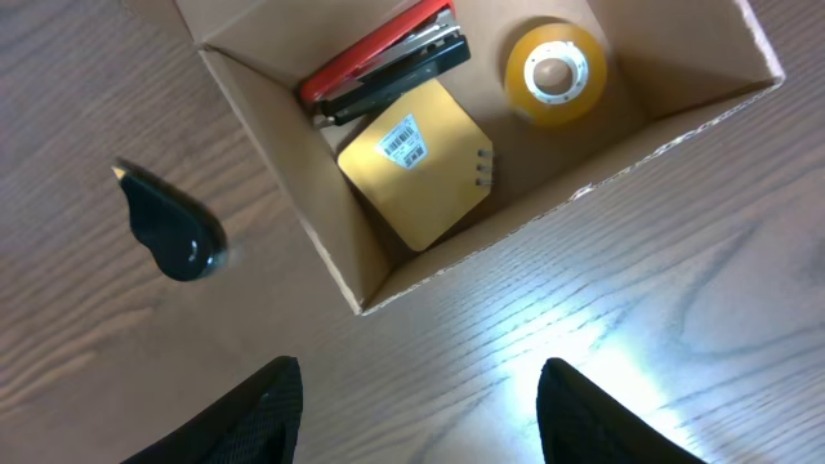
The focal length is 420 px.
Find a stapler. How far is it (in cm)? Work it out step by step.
Pixel: (417, 47)
Opposite edges: (311, 107), (457, 22)
Span in the image = √((457 - 311)² + (107 - 22)²) = 169 px
True span ≈ 9.9 cm
Distance = focal length · true span / span in the image = 420 · 9.9 / 169 = 24.6 cm
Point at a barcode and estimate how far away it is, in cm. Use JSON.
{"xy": [410, 159], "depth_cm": 25.5}
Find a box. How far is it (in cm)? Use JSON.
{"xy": [694, 63], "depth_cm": 19.1}
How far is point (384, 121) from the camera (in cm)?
25.5
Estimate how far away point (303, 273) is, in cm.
28.7
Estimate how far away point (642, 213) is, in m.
0.26
